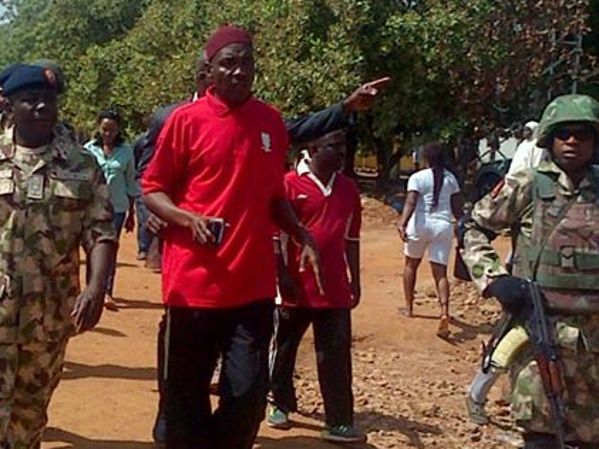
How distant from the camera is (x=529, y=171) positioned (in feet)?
14.7

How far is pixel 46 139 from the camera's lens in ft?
13.8

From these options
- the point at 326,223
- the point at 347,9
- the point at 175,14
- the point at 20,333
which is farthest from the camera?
the point at 175,14

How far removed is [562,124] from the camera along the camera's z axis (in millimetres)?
4352

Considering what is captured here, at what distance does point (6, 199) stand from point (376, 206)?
56.5 ft

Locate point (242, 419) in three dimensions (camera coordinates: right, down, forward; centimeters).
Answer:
(-21, 71, 424)

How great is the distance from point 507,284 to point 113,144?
20.2 ft

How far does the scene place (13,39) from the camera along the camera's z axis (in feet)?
199

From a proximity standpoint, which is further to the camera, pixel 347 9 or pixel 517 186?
pixel 347 9

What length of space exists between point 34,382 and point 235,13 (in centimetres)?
2053

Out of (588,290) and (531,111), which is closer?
(588,290)

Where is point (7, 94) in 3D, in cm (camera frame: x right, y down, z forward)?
(-107, -48, 417)

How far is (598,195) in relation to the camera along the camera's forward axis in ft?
14.5

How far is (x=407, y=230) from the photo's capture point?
10.8 m

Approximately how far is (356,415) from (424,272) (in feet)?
22.7

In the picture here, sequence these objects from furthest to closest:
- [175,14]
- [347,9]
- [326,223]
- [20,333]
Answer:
1. [175,14]
2. [347,9]
3. [326,223]
4. [20,333]

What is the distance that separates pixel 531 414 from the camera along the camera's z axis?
4.32m

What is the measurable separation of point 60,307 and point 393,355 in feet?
20.4

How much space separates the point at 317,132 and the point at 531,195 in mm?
1104

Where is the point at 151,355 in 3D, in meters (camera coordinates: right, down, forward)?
(-1.10, 0.99, 8.61)

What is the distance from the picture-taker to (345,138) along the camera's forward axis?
21.3ft

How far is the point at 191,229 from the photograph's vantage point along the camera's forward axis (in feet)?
13.5

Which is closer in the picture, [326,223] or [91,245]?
[91,245]
